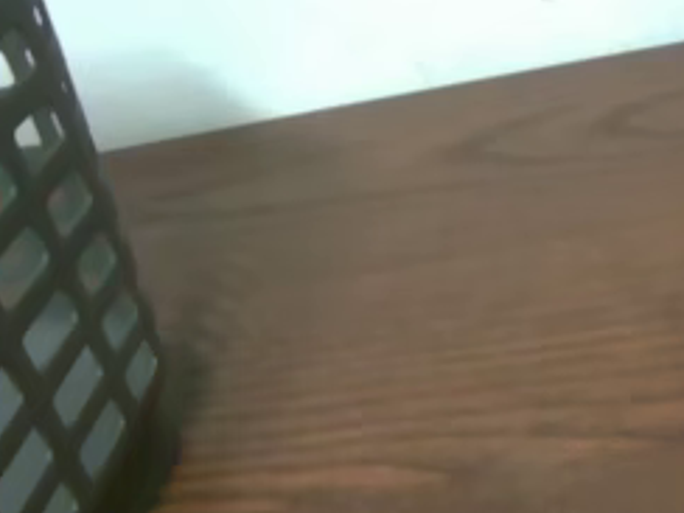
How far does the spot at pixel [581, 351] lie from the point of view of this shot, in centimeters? 35.5 cm
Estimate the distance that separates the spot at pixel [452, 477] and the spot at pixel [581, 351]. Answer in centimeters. 7.7 cm
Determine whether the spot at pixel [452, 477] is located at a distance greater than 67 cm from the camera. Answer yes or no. no
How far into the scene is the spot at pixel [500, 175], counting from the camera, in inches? 19.3 in
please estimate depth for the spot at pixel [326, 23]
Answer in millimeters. 597 mm
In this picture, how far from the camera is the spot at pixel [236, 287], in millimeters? 470 mm
